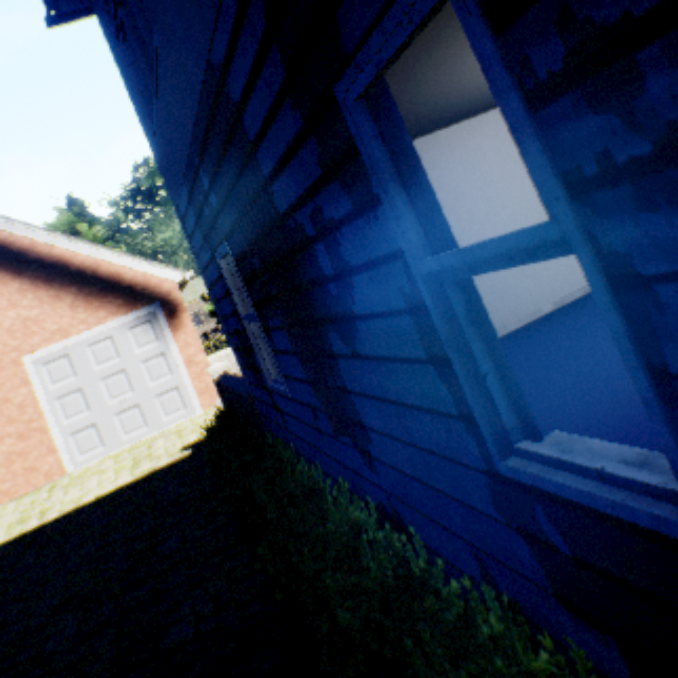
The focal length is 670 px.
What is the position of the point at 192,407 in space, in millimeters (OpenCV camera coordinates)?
(-3754, 1666, 17485)

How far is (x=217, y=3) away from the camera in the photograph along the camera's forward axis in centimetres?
343

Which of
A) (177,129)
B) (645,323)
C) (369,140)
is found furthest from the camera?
(177,129)

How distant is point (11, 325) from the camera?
53.3 feet

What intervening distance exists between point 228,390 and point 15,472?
7336 millimetres

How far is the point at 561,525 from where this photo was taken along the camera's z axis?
2.43m

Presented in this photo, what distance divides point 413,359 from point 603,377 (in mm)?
4089

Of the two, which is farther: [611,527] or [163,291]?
[163,291]

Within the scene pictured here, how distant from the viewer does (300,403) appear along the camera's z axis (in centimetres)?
619

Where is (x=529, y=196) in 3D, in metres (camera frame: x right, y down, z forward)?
(2.98, -2.26, 10.51)

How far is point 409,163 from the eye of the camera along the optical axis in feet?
8.45

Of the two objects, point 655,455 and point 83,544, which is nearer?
point 655,455

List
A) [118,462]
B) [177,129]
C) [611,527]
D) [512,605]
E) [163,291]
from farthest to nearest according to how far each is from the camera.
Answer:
[163,291] → [118,462] → [177,129] → [512,605] → [611,527]

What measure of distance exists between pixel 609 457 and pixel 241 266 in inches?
171

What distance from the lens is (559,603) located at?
2.74 metres

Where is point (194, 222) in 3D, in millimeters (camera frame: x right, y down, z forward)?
(-1733, -1408, 7876)

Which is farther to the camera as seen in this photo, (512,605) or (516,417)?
(512,605)

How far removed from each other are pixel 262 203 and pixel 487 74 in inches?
112

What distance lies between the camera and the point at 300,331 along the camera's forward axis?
4.82m

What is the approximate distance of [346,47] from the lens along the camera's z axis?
2.28 m

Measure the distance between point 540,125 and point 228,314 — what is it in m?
7.10

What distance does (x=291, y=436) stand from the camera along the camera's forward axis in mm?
7551

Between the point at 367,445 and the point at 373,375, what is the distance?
918 millimetres
